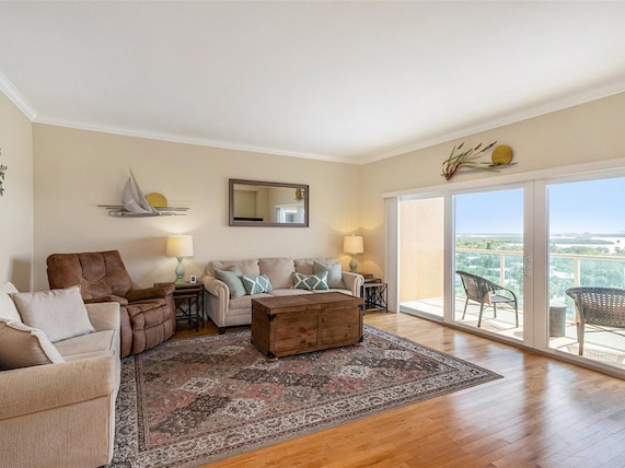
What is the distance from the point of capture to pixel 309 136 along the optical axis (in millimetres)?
4621

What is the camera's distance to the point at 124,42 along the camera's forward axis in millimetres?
2357

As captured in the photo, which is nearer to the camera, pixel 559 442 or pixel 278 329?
pixel 559 442

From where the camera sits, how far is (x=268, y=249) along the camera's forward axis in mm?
5363

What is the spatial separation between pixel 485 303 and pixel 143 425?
150 inches

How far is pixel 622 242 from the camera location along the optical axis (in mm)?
3043

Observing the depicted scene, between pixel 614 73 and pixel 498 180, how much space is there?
137 cm

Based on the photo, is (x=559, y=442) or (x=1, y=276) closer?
(x=559, y=442)

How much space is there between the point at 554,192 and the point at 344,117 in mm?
2368

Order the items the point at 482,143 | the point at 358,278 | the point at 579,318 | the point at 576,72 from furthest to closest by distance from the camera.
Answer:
1. the point at 358,278
2. the point at 482,143
3. the point at 579,318
4. the point at 576,72

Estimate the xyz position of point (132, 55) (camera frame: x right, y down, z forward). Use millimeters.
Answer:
(-1370, -1365, 2531)

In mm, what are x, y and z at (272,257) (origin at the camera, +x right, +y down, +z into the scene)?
(-649, 375, 5321)

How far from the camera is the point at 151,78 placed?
2.91 m

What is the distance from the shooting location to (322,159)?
5807mm

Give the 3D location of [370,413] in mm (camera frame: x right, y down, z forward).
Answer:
(404, 1258, 2337)

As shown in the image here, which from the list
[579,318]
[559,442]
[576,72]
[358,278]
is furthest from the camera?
[358,278]

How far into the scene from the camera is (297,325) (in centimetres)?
337

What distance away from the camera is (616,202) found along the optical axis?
10.1ft

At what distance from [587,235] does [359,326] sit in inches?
94.4

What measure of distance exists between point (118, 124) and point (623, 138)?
5.31 meters

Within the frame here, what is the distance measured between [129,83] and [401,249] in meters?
4.30

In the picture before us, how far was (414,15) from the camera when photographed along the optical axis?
6.80ft

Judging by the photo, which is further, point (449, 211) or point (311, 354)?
point (449, 211)
